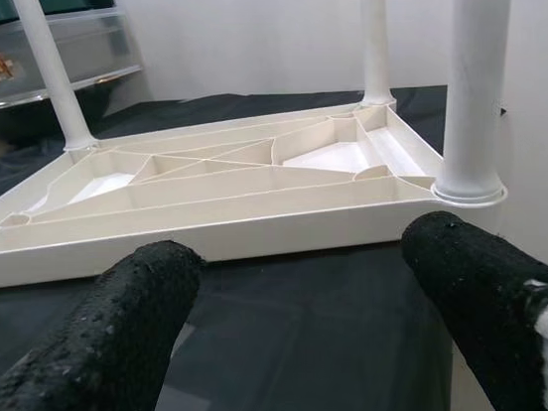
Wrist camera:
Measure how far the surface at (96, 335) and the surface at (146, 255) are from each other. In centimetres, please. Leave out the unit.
2.6

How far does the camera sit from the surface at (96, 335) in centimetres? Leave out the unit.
6.3

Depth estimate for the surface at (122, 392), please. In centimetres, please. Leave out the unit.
6.4

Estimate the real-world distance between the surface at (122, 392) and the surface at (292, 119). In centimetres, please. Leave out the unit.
57.4

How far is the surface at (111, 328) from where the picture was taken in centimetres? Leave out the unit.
6.5

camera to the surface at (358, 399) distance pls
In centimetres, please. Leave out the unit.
20.4

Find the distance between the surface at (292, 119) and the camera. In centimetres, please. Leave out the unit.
61.3

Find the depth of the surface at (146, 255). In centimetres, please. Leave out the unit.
8.7

